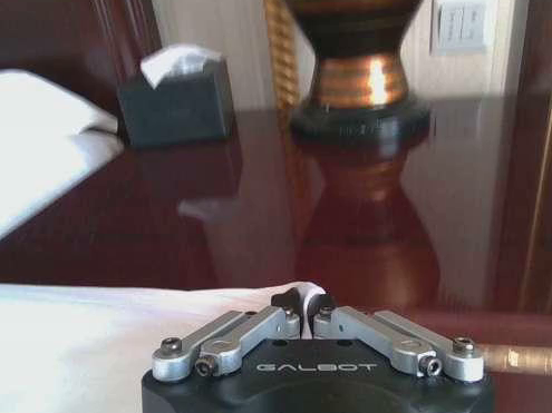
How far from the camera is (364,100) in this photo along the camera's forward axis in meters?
0.57

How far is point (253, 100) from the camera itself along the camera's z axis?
2.761 feet

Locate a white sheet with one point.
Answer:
(29, 376)

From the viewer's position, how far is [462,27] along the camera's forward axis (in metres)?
0.71

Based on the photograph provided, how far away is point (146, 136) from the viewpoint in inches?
25.70

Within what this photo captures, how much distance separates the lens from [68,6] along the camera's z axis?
0.65 m

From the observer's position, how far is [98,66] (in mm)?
697

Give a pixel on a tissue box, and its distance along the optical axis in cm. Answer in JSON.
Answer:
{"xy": [174, 98], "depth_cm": 62.6}

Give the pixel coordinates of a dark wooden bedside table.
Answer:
(263, 209)
